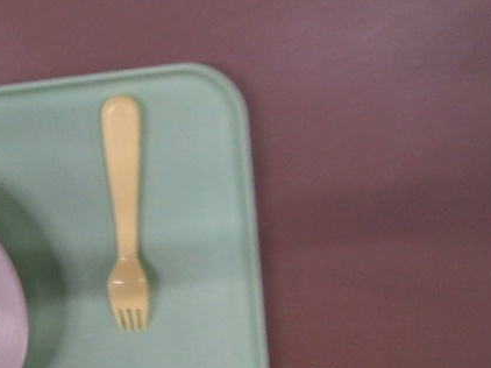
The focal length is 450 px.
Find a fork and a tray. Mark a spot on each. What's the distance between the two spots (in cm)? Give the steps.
Fork: at (121, 114), depth ≈ 27.1 cm
Tray: at (15, 149), depth ≈ 28.1 cm
Gap in the image plane ≈ 7.1 cm
Depth gap = 28.1 − 27.1 = 1.0 cm
Total distance = √(gap in the image plane² + depth gap²) = √(7.1² + 1.0²) = 7.2 cm
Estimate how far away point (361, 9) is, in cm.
25.9
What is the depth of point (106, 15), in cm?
25.9
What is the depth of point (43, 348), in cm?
32.1
